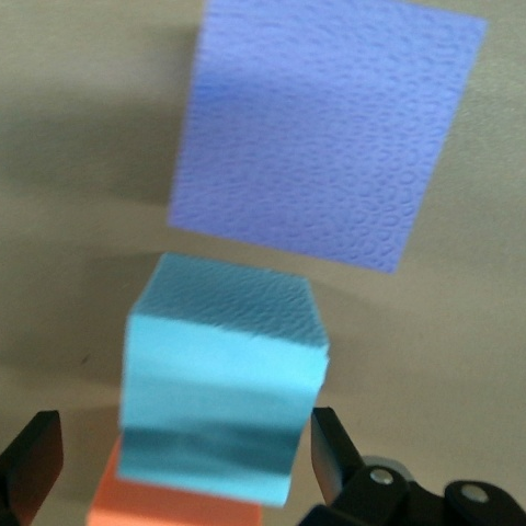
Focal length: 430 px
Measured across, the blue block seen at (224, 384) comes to 0.057 metres.
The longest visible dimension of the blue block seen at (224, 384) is 0.081 metres.
